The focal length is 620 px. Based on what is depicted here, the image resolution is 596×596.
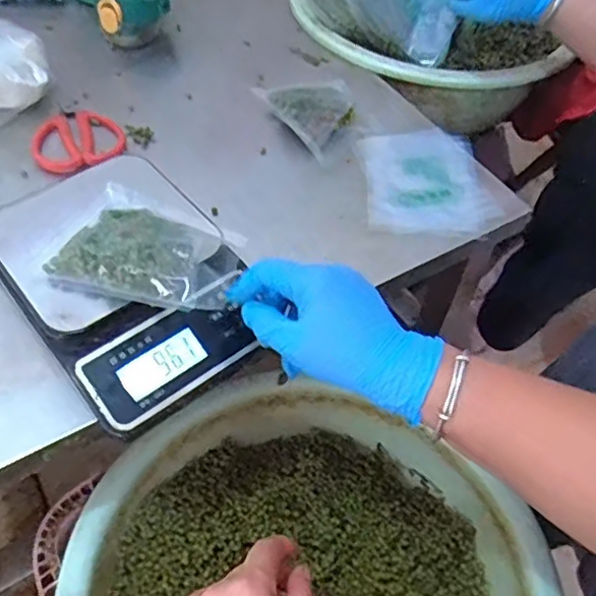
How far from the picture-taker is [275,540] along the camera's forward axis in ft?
1.272

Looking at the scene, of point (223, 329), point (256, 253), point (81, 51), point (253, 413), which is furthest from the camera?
point (81, 51)

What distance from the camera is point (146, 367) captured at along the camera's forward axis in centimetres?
43.8

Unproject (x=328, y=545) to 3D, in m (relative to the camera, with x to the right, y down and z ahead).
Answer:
(0.028, 0.227, 0.565)

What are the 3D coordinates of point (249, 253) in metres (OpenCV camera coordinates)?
(-0.042, -0.039, 0.537)

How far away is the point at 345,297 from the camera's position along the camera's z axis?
39.8 cm

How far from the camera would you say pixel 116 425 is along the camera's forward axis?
417 mm

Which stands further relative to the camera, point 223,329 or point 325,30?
point 325,30

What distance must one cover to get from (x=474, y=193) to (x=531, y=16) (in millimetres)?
195

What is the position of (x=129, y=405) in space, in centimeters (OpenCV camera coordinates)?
(-11.6, 7.4, 42.5)

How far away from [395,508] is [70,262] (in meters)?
0.381

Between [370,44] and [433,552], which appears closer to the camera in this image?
[433,552]

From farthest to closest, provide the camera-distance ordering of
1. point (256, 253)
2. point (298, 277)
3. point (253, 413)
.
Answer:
point (253, 413) > point (256, 253) > point (298, 277)

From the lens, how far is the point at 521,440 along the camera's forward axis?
0.356 metres

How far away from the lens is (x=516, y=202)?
58.6 cm

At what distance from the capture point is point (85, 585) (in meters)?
0.475

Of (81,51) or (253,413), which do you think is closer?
(253,413)

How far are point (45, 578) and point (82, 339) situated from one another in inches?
8.06

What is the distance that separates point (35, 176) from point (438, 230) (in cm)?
38.3

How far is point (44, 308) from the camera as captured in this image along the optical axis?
0.429 m

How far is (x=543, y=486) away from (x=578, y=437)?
0.119 ft

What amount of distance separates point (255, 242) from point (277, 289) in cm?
15.2

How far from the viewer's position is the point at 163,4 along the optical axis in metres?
0.724
